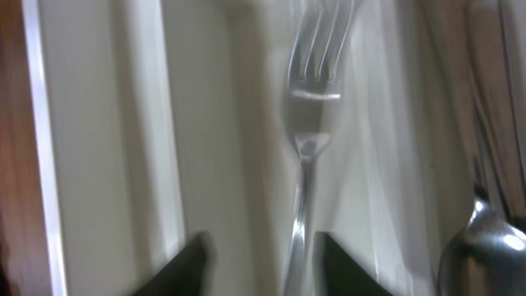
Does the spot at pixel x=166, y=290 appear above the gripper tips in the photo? no
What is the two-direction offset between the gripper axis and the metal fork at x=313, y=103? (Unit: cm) right 3.0 cm and up 3.0 cm
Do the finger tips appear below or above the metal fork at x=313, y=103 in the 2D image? below
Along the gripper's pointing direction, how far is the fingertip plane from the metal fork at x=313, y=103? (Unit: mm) roughly 78 mm
